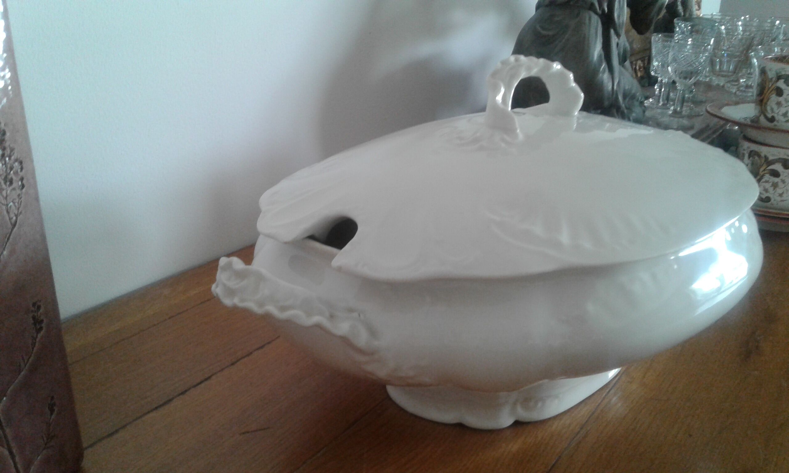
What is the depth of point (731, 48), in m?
1.161
